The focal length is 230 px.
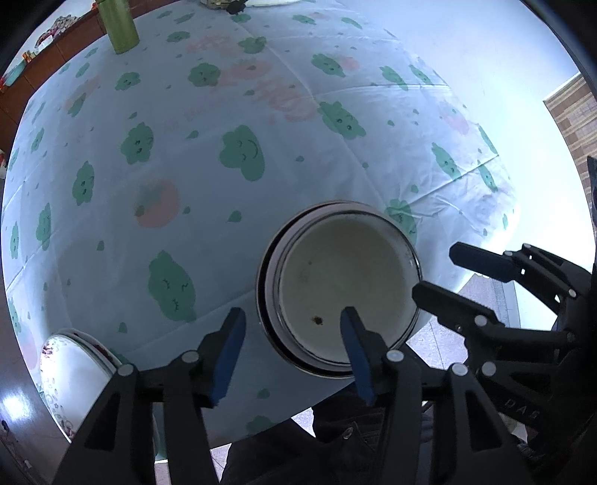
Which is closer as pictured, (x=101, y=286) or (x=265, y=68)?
(x=101, y=286)

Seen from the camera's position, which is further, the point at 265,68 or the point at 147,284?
the point at 265,68

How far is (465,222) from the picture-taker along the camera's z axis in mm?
247

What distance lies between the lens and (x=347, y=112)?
243 millimetres

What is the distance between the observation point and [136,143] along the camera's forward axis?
203mm

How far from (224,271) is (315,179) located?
0.419ft

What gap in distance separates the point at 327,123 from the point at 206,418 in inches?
13.81

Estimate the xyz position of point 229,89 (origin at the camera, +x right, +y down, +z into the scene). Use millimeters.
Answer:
(-80, -211, 227)

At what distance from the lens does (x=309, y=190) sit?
221 millimetres

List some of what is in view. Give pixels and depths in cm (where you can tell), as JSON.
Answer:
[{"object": "cream bowl", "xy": [335, 276], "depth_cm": 18.1}, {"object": "green tumbler", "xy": [119, 26]}, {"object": "flower-patterned plate", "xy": [75, 366]}, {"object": "tablecloth", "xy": [243, 149], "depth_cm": 21.8}]

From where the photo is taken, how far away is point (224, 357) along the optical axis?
0.081m

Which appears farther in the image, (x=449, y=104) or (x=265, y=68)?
(x=449, y=104)

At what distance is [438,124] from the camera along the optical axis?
27.2cm

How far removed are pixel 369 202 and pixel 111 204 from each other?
28.5cm

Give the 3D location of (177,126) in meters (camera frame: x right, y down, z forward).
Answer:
(-0.134, -0.151, 0.212)

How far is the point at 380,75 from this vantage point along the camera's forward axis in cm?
26.9

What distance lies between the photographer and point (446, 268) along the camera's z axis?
0.232 m

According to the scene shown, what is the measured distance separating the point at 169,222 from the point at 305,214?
138 millimetres
